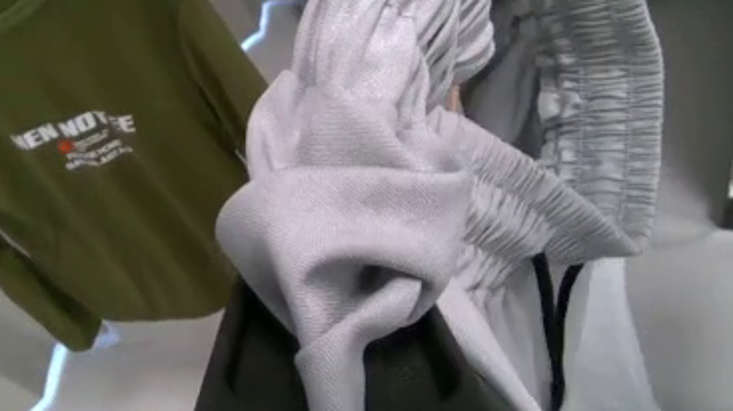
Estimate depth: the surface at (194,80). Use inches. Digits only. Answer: 22.0
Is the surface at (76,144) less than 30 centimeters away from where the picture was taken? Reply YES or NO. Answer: NO
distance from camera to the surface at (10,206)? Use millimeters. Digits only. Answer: 662
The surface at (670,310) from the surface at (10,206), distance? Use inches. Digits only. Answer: 40.6
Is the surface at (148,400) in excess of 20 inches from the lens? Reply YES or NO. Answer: YES
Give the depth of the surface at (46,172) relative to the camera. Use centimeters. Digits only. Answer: 62.4
